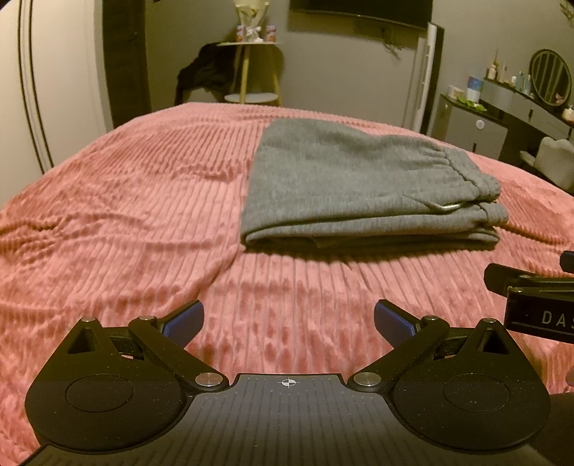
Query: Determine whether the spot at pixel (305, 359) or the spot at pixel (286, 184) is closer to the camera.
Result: the spot at pixel (305, 359)
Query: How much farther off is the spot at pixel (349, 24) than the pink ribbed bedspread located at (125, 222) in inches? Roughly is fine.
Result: 44 in
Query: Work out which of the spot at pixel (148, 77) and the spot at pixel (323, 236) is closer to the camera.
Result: the spot at pixel (323, 236)
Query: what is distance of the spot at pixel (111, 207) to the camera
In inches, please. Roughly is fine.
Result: 13 in
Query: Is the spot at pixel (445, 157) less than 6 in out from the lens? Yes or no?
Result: no
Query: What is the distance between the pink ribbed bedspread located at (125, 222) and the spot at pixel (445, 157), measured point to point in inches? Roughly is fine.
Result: 19 in
